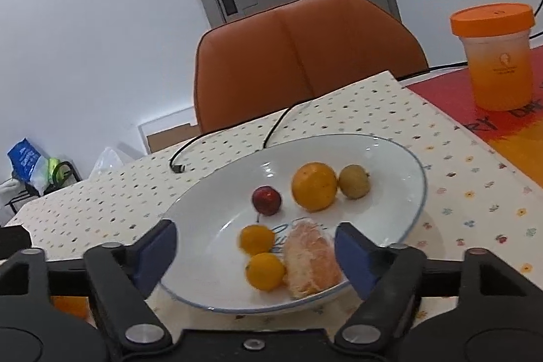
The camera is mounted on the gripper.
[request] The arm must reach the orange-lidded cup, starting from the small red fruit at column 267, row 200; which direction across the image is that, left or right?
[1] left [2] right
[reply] 2
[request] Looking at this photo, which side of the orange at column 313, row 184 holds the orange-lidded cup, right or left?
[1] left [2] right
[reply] 2
